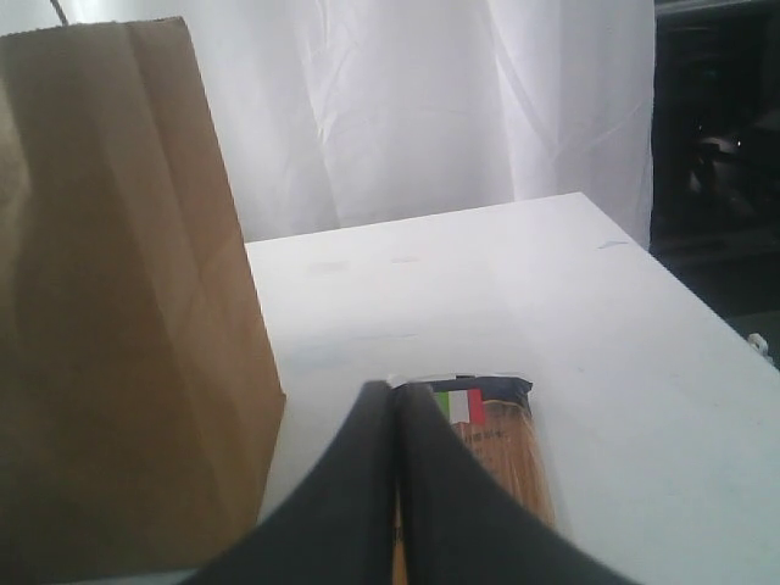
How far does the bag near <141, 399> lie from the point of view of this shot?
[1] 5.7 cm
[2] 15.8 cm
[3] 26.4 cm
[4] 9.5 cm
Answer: [3]
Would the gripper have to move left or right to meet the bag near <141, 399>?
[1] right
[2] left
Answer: [2]
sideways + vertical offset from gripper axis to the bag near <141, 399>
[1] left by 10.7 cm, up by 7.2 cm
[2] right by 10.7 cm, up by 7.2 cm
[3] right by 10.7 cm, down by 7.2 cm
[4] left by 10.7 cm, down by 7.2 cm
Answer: [4]
